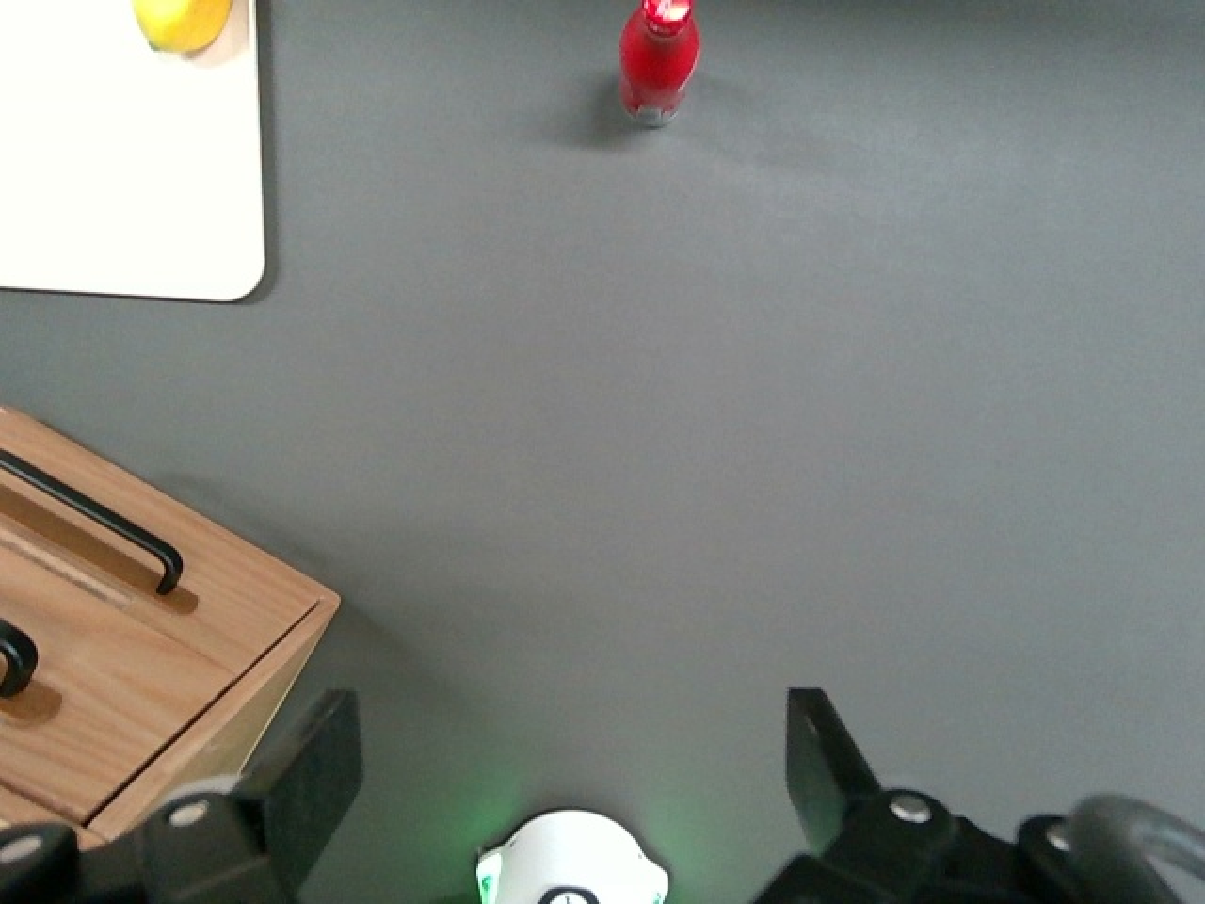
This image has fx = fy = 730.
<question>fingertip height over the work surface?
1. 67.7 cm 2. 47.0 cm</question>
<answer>2. 47.0 cm</answer>
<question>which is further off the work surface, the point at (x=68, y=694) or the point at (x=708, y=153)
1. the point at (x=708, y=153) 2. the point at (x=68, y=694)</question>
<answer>2. the point at (x=68, y=694)</answer>
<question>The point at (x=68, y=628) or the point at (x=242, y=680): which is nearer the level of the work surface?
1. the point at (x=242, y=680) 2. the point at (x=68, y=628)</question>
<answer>1. the point at (x=242, y=680)</answer>
